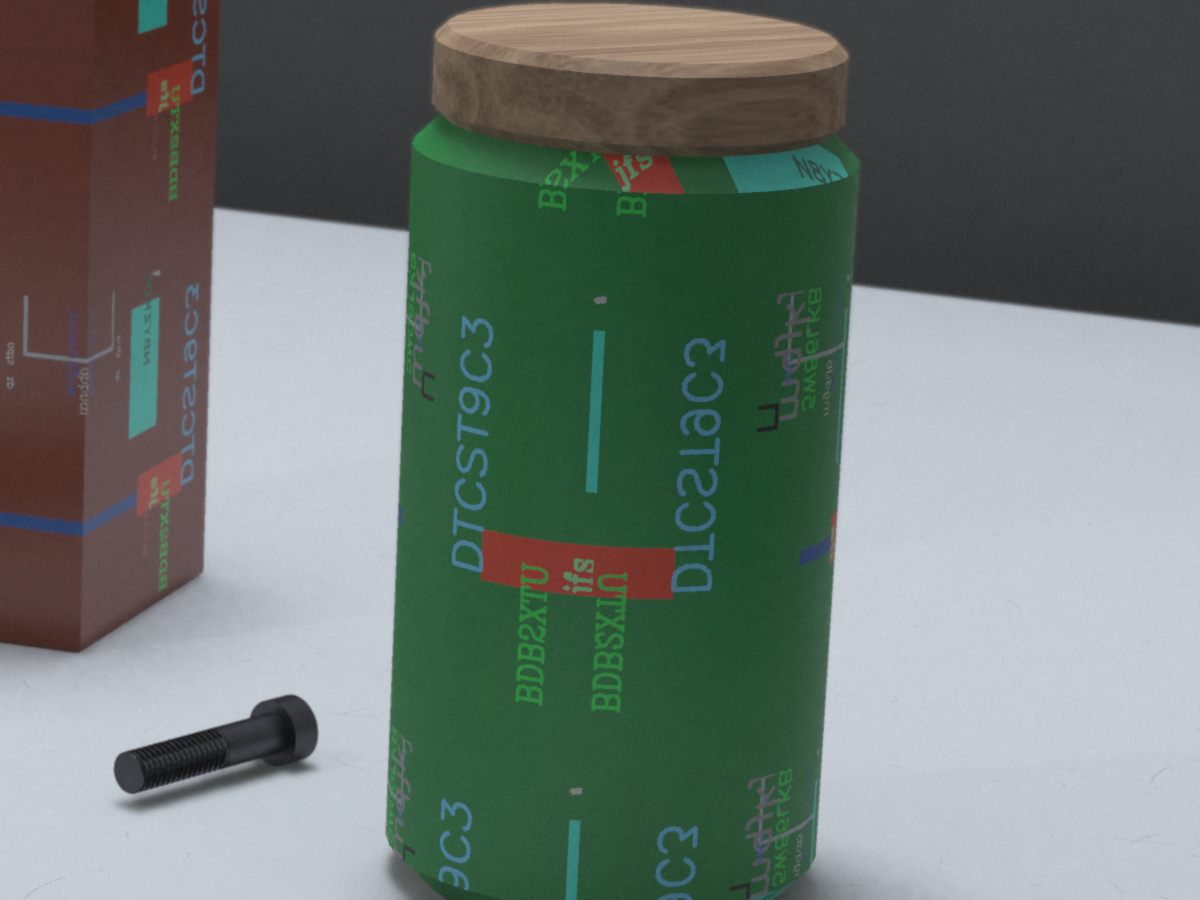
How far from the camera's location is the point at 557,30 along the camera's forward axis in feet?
2.377

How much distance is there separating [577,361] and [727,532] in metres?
0.038

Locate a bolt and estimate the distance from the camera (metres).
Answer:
[224, 746], 0.795 metres

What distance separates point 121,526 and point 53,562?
0.021 meters

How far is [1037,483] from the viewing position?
3.438 feet

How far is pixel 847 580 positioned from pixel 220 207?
482mm

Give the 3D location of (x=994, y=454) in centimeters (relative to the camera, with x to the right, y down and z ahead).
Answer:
(9.6, 0.1, 107.4)

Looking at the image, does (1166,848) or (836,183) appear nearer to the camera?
(836,183)

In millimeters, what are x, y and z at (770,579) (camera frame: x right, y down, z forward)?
(28, 21, 721)

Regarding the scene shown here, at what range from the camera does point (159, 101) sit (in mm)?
879

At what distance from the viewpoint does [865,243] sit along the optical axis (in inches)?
51.96

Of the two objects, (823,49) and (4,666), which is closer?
(823,49)

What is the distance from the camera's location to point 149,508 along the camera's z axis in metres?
0.899

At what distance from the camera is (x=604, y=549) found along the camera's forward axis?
71.0 cm

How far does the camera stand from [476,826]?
72.8 cm

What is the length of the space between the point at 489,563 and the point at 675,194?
69 mm

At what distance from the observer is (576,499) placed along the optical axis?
70.9 cm
